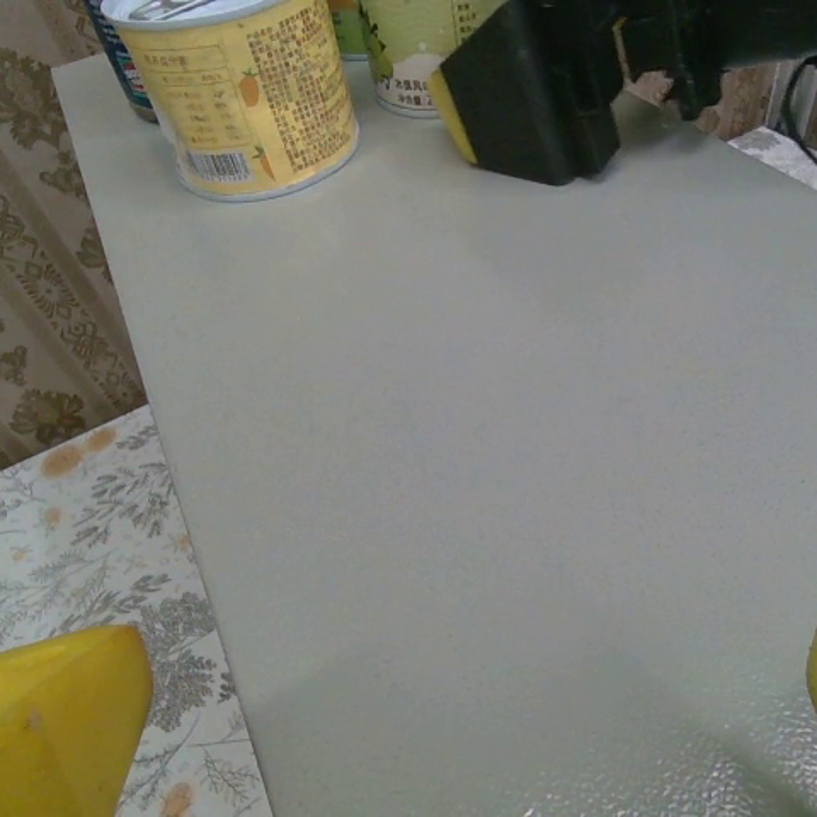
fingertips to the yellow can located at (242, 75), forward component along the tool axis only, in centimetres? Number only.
17.1

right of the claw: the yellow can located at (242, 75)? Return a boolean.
false

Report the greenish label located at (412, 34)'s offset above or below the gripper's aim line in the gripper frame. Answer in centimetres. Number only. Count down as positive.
-9.1

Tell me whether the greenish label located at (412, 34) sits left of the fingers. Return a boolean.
true

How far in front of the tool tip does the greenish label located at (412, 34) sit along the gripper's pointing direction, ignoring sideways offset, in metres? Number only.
0.216

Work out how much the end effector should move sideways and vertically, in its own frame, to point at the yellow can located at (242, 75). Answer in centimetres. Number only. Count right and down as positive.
-7.5, -7.6

